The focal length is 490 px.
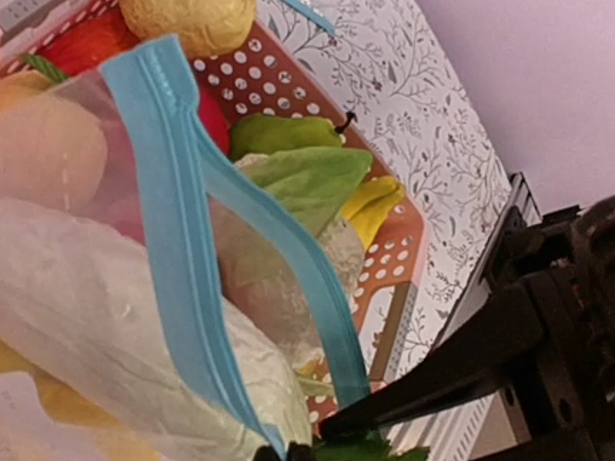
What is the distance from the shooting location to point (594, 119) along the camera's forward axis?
71.1 centimetres

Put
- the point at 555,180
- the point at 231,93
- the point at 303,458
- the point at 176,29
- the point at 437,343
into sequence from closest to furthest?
the point at 303,458 < the point at 176,29 < the point at 231,93 < the point at 437,343 < the point at 555,180

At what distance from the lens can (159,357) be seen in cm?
11.0

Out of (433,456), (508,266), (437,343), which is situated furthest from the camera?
(508,266)

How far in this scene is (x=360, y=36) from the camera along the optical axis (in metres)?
0.547

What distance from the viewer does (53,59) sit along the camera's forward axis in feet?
0.740

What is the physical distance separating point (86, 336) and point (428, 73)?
2.116 feet

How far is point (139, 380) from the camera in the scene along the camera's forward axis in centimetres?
11.0

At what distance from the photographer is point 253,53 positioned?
30.9 cm

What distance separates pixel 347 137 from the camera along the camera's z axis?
0.338 meters

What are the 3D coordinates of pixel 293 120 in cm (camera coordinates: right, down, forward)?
(-0.9, -6.9, 30.1)

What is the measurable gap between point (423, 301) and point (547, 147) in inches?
18.74

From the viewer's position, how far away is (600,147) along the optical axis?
73.3 cm

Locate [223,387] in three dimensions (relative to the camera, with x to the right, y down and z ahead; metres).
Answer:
(-0.017, 0.032, 0.094)

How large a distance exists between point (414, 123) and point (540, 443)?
50.3 centimetres

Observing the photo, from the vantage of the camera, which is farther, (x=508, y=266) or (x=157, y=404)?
(x=508, y=266)

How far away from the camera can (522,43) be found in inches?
27.73

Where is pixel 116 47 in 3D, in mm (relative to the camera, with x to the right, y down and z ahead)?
(-109, -104, 250)

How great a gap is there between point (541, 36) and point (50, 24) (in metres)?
0.723

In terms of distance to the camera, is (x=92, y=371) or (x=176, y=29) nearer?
(x=92, y=371)

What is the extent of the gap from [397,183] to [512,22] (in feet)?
1.798

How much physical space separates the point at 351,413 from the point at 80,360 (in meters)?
0.082
